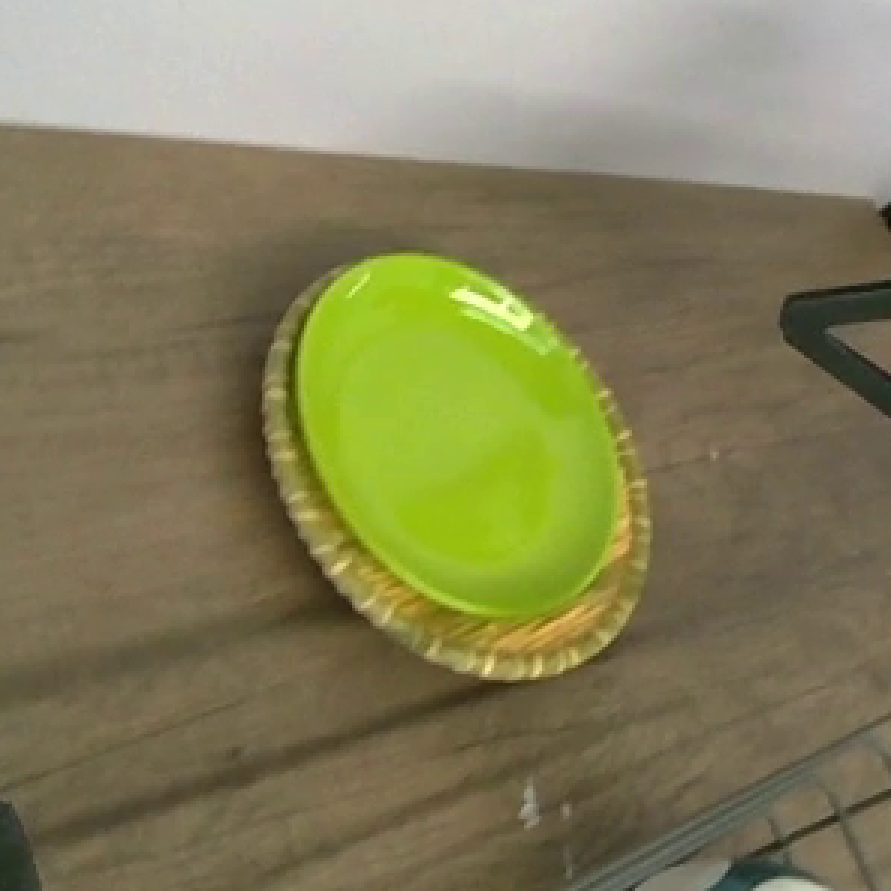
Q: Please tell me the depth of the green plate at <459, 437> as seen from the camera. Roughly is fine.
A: 18 in
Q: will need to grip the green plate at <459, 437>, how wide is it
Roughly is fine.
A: 6 in
